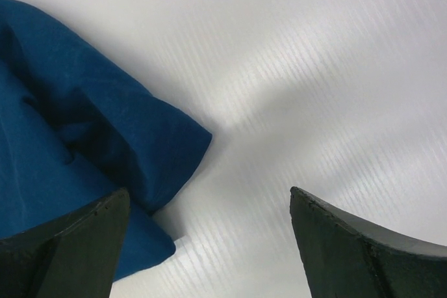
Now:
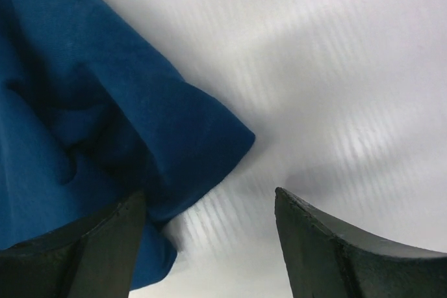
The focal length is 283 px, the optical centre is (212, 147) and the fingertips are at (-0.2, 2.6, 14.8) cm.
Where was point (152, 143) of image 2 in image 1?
[132, 142]
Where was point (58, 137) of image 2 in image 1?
[60, 137]
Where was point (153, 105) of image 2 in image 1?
[130, 114]
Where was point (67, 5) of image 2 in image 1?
[65, 49]
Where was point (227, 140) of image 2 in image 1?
[189, 138]
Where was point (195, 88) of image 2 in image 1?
[161, 101]
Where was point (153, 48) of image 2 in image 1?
[130, 76]
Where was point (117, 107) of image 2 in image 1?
[104, 117]
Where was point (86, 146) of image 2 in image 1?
[81, 147]
